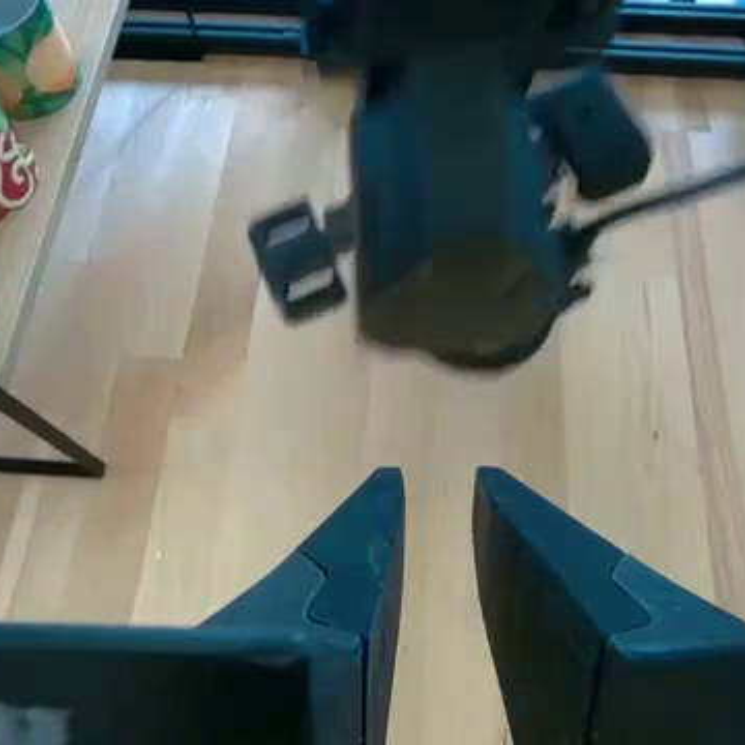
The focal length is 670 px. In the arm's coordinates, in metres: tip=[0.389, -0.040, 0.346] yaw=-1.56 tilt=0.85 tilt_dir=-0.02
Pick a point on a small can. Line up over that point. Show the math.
Small can: pixel (9, 32)
Going straight down, the gripper lands at: (376, 680)
Error right in the image ≈ -0.203 m
Error up in the image ≈ 0.301 m
Image right, in the arm's axes = (cos(yaw), sin(yaw)) = (cos(-1.56), sin(-1.56)) = (0.011, -1.000)
Image up, in the arm's axes = (-sin(yaw), cos(yaw)) = (1.000, 0.011)
Move = error right × image right + error up × image up = -0.203 × (0.011, -1.000) + 0.301 × (1.000, 0.011) = (0.299, 0.206) m
Goal = tip + move = (0.389, -0.040) + (0.299, 0.206) = (0.688, 0.166) m
Distance to move = √(0.299² + 0.206²) = 0.363 m
Lined up to begin with (within 0.02 m)? 0.363 ≥ 0.02, so no
